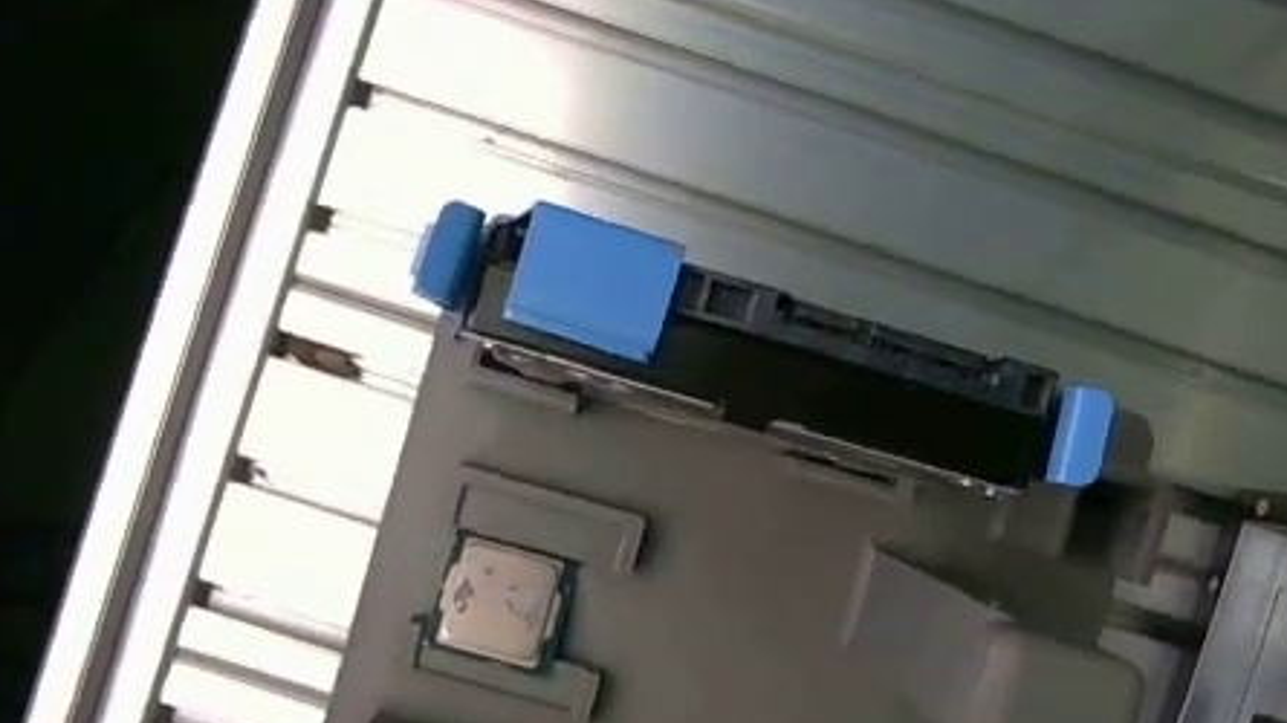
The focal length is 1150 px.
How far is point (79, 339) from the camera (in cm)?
113.0
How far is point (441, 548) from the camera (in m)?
0.338
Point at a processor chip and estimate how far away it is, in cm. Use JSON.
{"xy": [501, 594], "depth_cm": 33.2}
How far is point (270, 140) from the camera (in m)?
0.351
